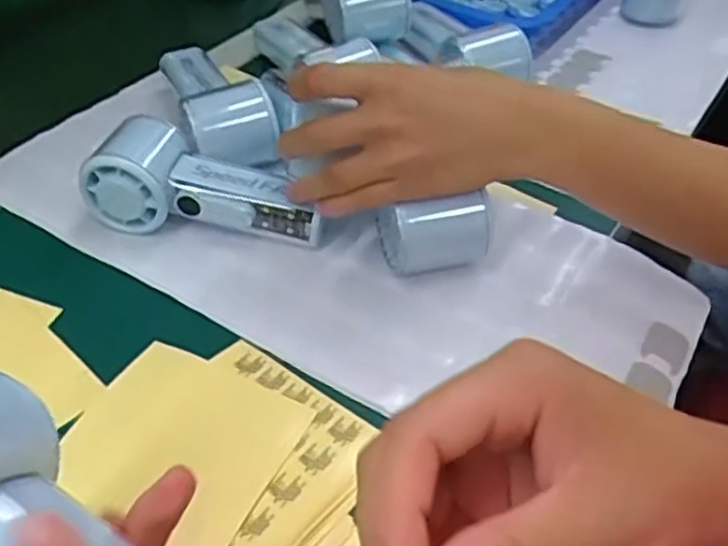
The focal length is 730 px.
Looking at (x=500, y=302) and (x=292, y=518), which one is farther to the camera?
(x=500, y=302)

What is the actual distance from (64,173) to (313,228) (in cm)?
19.8

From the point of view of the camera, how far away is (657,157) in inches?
15.22

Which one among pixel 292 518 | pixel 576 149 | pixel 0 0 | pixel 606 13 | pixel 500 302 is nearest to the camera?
pixel 292 518

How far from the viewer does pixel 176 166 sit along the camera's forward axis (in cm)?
46.4

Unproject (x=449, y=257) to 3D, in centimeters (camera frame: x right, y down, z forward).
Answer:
(5.1, -0.9, 43.5)

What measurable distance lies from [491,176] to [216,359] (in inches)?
7.15

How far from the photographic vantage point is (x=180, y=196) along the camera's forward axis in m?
0.46

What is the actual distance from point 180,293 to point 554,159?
0.23m

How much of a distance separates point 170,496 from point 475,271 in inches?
10.12

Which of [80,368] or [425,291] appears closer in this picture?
[80,368]

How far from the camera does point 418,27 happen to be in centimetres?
63.3

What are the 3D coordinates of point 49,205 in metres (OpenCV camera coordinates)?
(-0.213, -0.046, 0.490)

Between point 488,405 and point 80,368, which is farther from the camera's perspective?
point 80,368

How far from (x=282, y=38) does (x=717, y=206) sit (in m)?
0.39

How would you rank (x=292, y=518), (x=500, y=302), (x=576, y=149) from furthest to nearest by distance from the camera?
(x=500, y=302), (x=576, y=149), (x=292, y=518)

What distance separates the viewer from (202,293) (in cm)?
43.4

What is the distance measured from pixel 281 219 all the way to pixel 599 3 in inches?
18.93

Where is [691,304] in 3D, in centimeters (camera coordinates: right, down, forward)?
(20.4, 2.0, 45.3)

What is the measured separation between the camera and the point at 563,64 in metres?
0.65

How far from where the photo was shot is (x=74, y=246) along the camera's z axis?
46.8 centimetres

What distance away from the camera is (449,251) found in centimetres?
43.2

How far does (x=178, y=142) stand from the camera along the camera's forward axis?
1.572 feet
